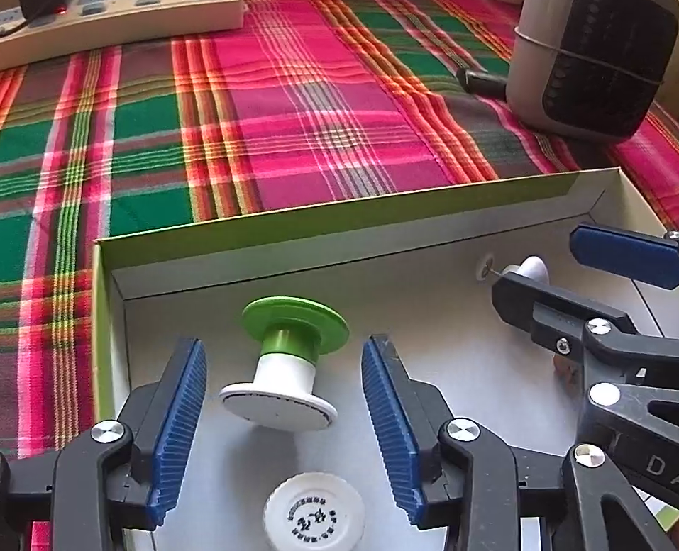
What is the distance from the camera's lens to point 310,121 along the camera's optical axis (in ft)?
0.711

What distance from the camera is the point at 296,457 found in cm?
12.6

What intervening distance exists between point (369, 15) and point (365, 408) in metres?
0.322

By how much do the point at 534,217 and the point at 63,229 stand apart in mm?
211

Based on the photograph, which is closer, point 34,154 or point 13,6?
point 34,154

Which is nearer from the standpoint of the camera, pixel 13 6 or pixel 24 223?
pixel 24 223

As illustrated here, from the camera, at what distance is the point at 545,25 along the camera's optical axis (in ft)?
0.649

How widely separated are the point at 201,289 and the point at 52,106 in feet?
0.536

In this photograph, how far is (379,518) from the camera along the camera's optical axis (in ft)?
0.391

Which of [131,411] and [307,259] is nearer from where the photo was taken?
[131,411]

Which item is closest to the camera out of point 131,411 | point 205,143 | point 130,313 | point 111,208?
point 131,411

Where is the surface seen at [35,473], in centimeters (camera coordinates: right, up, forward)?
(-5.7, -4.1, 6.3)

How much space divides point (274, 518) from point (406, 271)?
10.5cm

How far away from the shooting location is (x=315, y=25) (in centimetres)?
29.6

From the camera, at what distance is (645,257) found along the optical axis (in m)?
0.139

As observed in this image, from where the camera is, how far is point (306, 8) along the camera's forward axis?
12.30 inches

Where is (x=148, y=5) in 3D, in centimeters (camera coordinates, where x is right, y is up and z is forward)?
(-12.8, 18.6, 23.8)

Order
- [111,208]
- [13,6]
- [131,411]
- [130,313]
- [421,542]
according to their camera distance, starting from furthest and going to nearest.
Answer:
[13,6], [111,208], [130,313], [421,542], [131,411]

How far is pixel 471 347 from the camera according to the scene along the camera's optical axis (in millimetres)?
158

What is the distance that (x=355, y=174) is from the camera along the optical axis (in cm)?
20.0

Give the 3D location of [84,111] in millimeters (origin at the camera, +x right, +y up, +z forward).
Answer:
(-141, 90, 201)

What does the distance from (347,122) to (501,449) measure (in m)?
0.187

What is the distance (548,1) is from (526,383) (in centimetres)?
19.7
